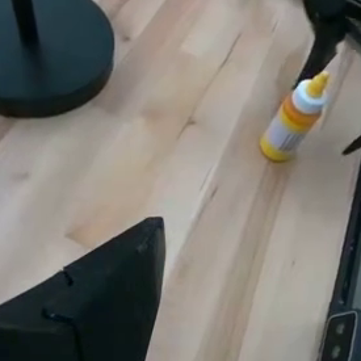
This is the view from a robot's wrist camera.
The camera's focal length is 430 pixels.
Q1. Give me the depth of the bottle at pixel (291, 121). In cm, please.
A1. Approximately 37 cm

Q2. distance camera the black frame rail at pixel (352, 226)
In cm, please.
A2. Approximately 40 cm

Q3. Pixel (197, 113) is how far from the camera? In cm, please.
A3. Approximately 43 cm

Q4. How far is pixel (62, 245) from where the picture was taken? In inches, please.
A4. Approximately 14 in

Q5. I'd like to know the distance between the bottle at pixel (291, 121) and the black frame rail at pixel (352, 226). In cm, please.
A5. Approximately 13 cm

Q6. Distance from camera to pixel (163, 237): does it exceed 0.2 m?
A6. Nope

